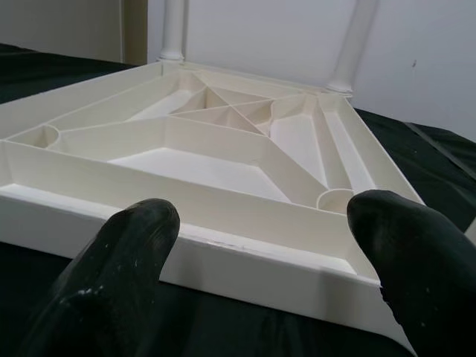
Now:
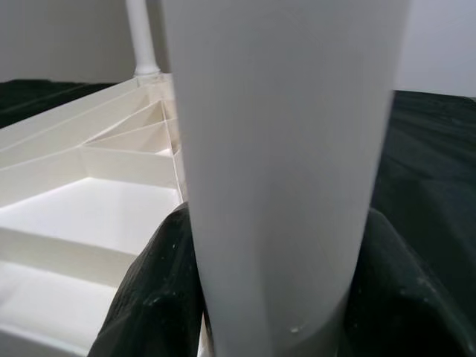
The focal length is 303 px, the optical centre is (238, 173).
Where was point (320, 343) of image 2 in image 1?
out of view
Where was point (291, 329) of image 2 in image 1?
out of view
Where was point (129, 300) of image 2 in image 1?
on the gripper
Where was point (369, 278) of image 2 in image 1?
on the gripper
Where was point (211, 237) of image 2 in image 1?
out of view
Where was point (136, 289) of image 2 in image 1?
on the gripper
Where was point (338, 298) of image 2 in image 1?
out of view
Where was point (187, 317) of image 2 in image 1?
on the gripper
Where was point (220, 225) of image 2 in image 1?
out of view
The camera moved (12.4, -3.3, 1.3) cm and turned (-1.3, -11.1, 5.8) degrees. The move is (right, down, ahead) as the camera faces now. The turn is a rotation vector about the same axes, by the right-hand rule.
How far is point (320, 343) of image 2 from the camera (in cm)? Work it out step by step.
In image 1: out of view, so can't triangulate
Estimated depth ≈ 6.1 cm
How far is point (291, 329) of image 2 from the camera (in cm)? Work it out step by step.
In image 1: out of view, so can't triangulate
Estimated depth ≈ 6.0 cm
